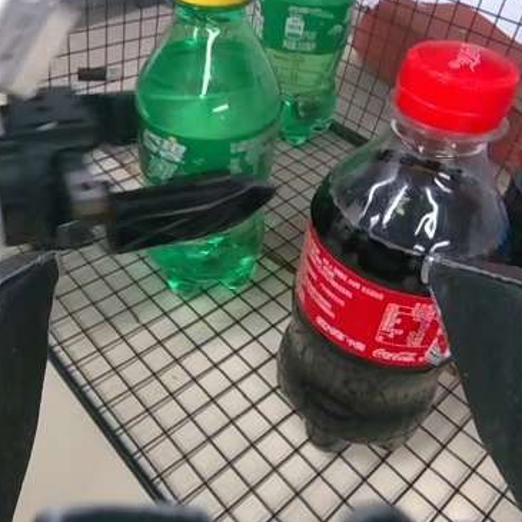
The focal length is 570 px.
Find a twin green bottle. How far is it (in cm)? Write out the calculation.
Location: (306, 0)
Endpoints: (261, 12), (351, 12)
Size in the image = 351 - 261 = 90 px
Real size ≈ 6.1 cm
Depth = focal length · real size / size in the image = 570 · 6.1 / 90 = 38.6 cm
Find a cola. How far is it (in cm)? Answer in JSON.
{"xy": [385, 258], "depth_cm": 17.1}
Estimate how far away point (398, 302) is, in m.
0.176
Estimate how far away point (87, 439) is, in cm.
23.6
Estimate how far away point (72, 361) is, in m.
0.266
